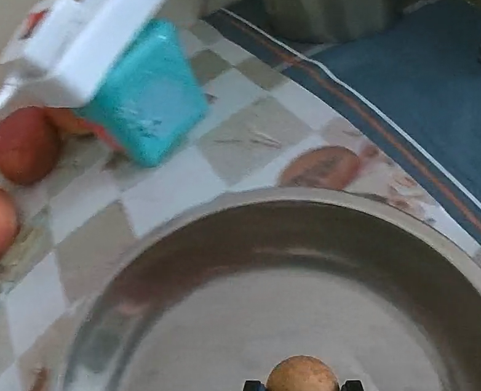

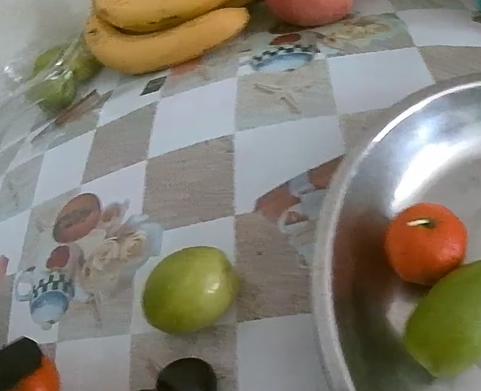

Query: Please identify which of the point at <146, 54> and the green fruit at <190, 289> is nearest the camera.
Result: The green fruit at <190, 289> is nearer the lens.
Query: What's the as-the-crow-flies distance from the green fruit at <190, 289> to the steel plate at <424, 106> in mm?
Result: That's roughly 142 mm.
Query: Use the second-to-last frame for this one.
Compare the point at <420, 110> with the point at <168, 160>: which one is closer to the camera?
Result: The point at <420, 110> is the nearer one.
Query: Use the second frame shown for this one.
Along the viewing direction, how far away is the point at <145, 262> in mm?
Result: Close to 217 mm.
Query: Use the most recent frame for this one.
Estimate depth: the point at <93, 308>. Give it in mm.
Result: Its depth is about 216 mm.
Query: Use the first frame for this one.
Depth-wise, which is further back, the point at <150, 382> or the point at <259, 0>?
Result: That's the point at <259, 0>.
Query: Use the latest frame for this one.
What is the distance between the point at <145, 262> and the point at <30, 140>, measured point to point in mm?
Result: About 259 mm, straight-line.
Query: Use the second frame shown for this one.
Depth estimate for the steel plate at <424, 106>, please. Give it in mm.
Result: It's 170 mm away.
